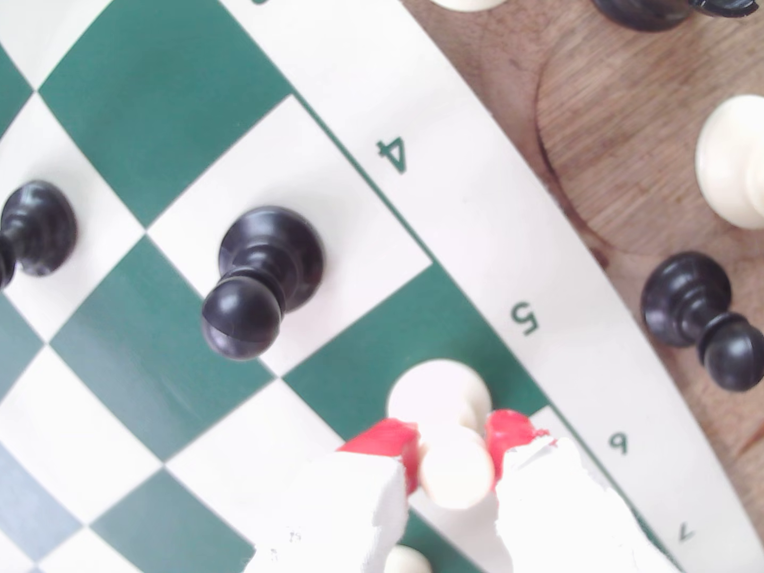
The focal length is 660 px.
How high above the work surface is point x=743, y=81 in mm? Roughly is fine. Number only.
0

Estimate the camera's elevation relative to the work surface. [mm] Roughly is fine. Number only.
106

